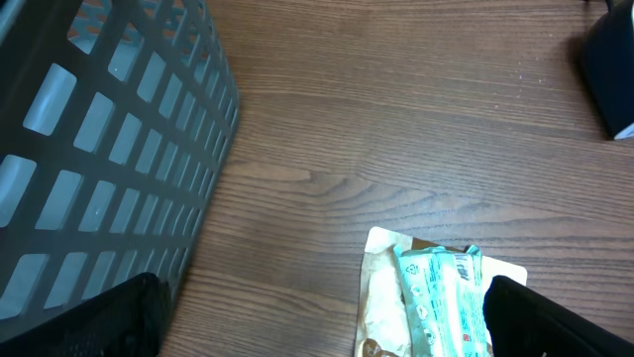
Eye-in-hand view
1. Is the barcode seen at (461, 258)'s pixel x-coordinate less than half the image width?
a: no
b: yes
a
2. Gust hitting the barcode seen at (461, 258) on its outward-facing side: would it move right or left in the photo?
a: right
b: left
b
